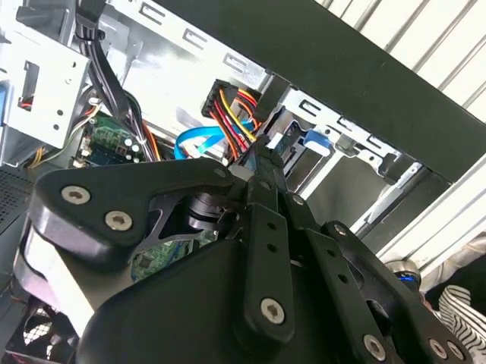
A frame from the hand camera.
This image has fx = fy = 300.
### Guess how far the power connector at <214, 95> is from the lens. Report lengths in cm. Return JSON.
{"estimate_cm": 18.2}

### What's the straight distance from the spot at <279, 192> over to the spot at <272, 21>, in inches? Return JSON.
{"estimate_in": 3.1}

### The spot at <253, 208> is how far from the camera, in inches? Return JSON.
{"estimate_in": 3.8}

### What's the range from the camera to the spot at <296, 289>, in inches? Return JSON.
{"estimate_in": 3.3}

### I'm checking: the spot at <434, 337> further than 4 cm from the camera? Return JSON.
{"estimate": true}

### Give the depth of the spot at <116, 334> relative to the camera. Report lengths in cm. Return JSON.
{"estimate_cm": 5.2}

